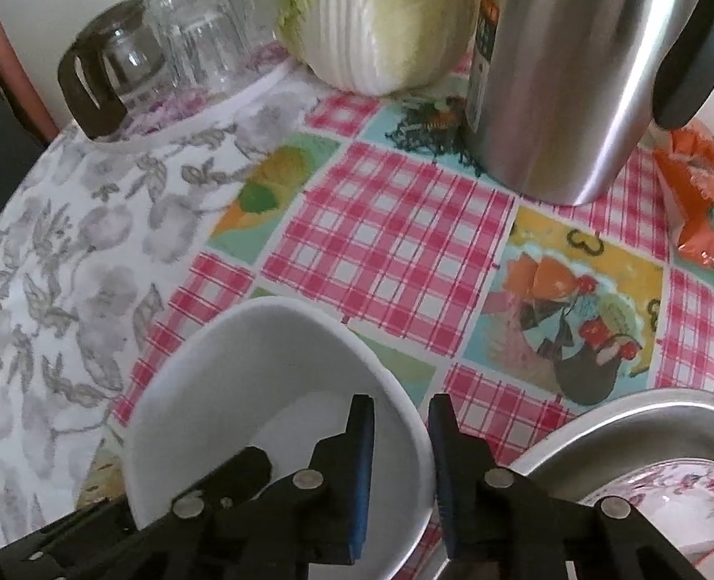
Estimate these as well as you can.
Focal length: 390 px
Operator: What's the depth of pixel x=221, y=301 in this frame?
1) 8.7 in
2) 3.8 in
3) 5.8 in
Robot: 1) 8.7 in
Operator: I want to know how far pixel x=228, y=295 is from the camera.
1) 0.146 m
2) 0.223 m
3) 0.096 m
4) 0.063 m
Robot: 2) 0.223 m
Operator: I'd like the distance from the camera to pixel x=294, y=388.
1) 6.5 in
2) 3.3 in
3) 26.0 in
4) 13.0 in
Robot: 1) 6.5 in
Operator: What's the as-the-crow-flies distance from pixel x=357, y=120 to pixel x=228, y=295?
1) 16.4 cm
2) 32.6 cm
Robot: 1) 16.4 cm
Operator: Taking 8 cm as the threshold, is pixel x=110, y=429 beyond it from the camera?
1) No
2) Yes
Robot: 2) Yes
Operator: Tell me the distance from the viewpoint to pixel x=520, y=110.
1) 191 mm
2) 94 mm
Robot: 1) 191 mm
